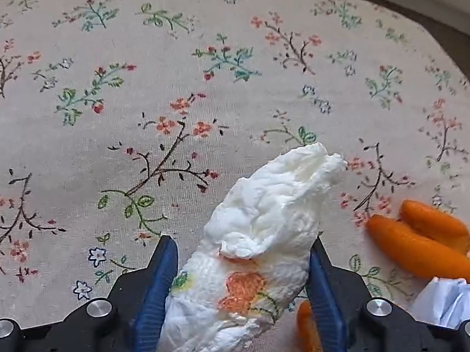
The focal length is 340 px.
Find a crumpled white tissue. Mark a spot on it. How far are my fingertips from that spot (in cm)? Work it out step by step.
Where the fingertips would meet: at (240, 250), depth ≈ 13.1 cm
Crumpled white tissue: at (257, 242), depth ≈ 9.8 cm
Ahead = object depth − fingertip depth = 9.8 − 13.1 = -3.3 cm
Right of the fingertips ≈ 0.5 cm
Down from the fingertips ≈ -1.1 cm
Distance = √(ahead² + right² + down²) = √((-3.3)² + 0.5² + (-1.1)²) = 3.5 cm
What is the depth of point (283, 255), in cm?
9.9
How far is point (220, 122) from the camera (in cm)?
18.4
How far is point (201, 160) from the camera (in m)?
0.173
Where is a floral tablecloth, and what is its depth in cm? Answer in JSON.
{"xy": [50, 110], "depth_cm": 17.1}
